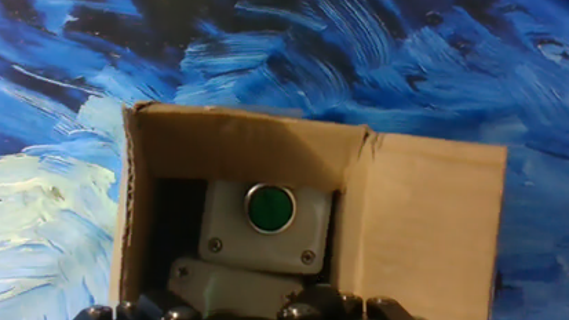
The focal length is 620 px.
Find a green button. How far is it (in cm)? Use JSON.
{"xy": [269, 199], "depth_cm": 34.1}
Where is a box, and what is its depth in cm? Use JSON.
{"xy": [419, 185], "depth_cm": 27.8}
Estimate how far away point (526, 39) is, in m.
0.413
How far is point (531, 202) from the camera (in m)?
0.414
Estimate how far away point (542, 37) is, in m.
0.413
